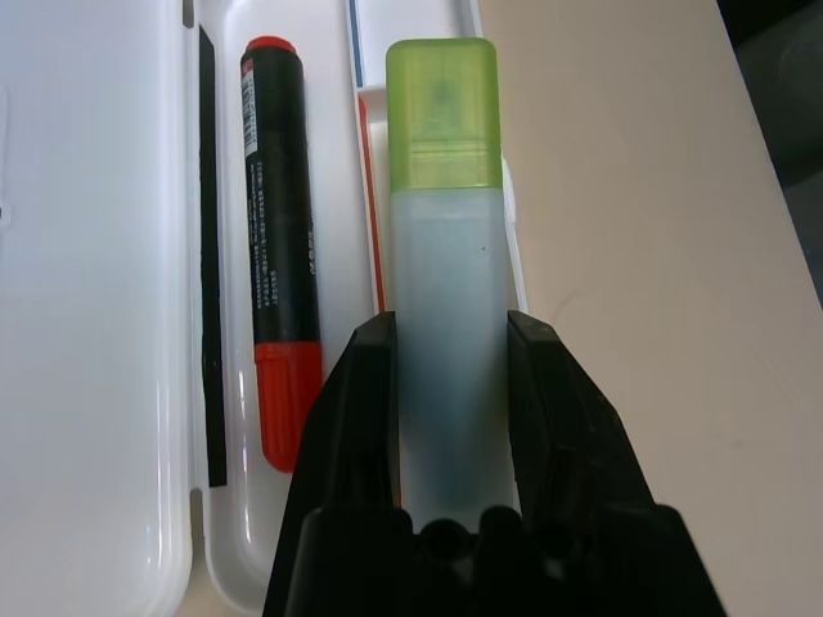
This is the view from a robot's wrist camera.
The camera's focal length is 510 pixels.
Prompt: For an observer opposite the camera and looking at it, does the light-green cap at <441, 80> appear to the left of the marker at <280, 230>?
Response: Yes.

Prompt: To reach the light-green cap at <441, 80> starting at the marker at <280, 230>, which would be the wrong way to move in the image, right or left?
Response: Left.

